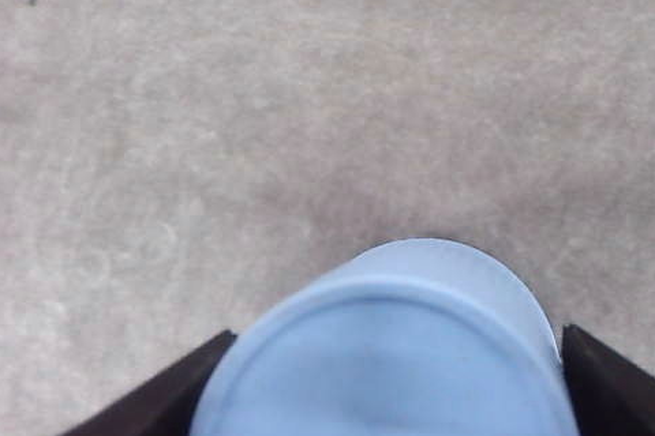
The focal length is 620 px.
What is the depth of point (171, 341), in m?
0.20
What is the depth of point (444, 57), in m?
0.20
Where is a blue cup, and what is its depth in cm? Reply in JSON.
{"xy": [393, 401], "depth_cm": 8.4}
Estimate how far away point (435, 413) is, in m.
0.08
